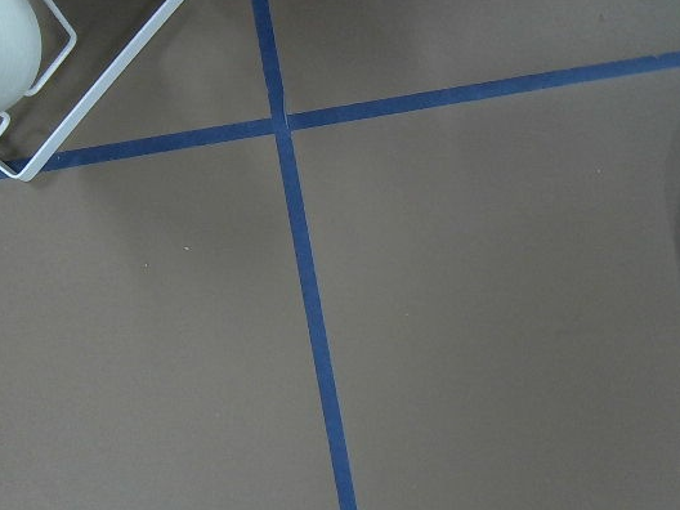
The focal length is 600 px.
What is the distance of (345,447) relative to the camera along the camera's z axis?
0.357 meters

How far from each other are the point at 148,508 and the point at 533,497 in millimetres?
228

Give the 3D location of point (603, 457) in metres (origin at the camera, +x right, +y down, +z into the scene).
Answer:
(0.159, 0.123, 0.367)

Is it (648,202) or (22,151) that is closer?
(22,151)

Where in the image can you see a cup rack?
(37, 89)

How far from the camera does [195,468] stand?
0.351 m

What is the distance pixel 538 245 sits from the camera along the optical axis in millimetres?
365

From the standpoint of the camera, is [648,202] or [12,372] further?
[648,202]

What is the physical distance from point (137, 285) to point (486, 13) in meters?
0.265

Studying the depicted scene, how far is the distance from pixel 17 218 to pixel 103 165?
5.8 centimetres

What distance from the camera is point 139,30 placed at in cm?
34.9

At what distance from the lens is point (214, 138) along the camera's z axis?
353mm

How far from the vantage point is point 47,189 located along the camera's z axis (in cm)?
34.6

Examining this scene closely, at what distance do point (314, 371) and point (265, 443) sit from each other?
0.167 feet

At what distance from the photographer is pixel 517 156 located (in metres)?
0.364

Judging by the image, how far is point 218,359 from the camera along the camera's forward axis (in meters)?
0.352

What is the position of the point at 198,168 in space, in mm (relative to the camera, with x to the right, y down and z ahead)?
(-83, -51, 352)
